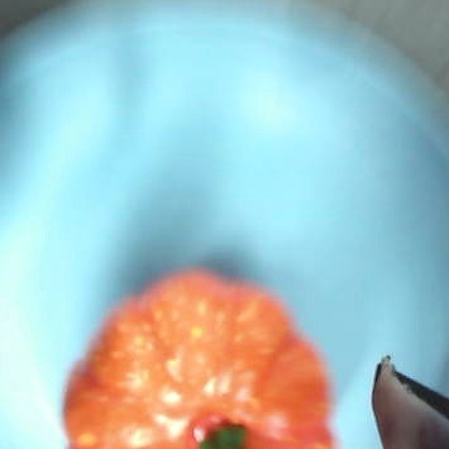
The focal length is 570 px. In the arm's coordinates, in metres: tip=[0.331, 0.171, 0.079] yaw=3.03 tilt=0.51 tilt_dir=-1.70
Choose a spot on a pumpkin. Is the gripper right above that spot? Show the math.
Pumpkin: pixel (201, 409)
Where the gripper would land: (180, 376)
Gap right in the picture ≈ 0.006 m
Gap up in the picture ≈ -0.007 m
Picture right, in the arm's axes = (cos(yaw), sin(yaw)) = (cos(3.03), sin(3.03)) = (-0.994, 0.111)
Picture up, in the arm's axes = (-sin(yaw), cos(yaw)) = (-0.111, -0.994)
Move = gap right * picture right + gap up * picture up = 0.006 * (-0.994, 0.111) + (-0.007) * (-0.111, -0.994) = (-0.005, 0.008) m
Goal = tip + move = (0.331, 0.171) + (-0.005, 0.008) = (0.326, 0.179) m
Distance to move = sqrt((-0.005)^2 + 0.008^2) = 0.009 m
Lined up (within 0.02 m)? 0.009 < 0.02, so yes
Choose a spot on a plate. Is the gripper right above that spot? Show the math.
Plate: pixel (185, 158)
Where the gripper would land: (180, 376)
Gap right in the picture ≈ 0.002 m
Gap up in the picture ≈ 0.075 m
Picture right, in the arm's axes = (cos(yaw), sin(yaw)) = (cos(3.03), sin(3.03)) = (-0.994, 0.111)
Picture up, in the arm's axes = (-sin(yaw), cos(yaw)) = (-0.111, -0.994)
Move = gap right * picture right + gap up * picture up = 0.002 * (-0.994, 0.111) + 0.075 * (-0.111, -0.994) = (-0.010, -0.074) m
Goal = tip + move = (0.331, 0.171) + (-0.010, -0.074) = (0.321, 0.097) m
Distance to move = sqrt((-0.010)^2 + (-0.074)^2) = 0.075 m
Lined up (within 0.02 m)? 0.075 >= 0.02, so no
